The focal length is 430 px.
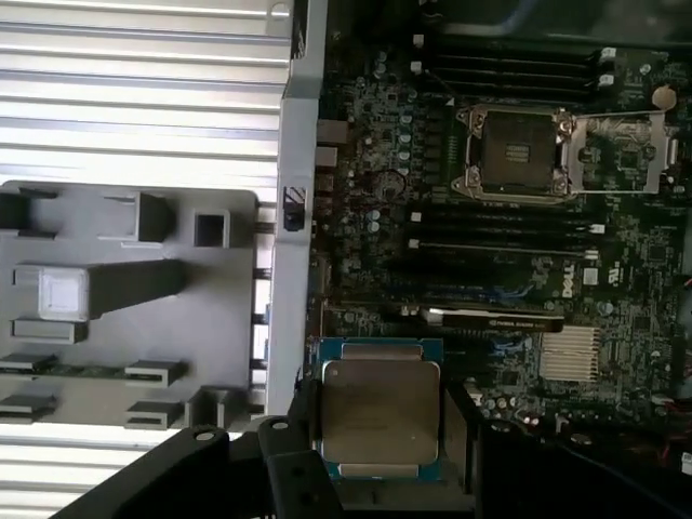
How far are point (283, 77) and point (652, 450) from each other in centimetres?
43.2

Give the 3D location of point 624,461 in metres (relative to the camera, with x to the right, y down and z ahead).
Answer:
(0.062, 0.044, 0.094)

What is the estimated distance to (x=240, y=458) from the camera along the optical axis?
0.336 feet

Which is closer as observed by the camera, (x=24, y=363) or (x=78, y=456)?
(x=24, y=363)

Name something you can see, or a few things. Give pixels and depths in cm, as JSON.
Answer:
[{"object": "cpu", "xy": [381, 407], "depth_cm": 15.5}]

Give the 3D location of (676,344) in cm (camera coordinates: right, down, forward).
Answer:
(27.0, 6.5, 34.7)

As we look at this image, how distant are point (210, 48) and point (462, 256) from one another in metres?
0.275

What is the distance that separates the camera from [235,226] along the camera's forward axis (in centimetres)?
36.2

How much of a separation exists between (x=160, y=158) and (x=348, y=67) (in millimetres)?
177

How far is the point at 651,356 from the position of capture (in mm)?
348

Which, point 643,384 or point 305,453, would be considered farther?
point 643,384

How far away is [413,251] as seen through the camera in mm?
342

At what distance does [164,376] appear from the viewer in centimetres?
34.3

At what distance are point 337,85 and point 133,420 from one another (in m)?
0.319

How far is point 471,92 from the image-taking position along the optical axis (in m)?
0.338

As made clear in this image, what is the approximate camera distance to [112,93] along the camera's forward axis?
1.194ft

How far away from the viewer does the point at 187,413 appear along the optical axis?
1.083 ft

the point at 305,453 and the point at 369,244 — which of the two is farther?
the point at 369,244
